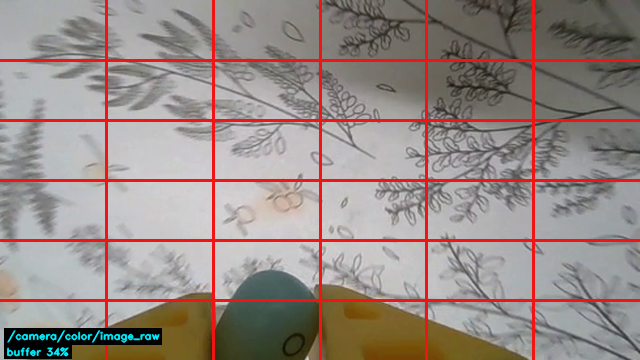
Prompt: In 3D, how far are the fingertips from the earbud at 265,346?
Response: roughly 13 millimeters

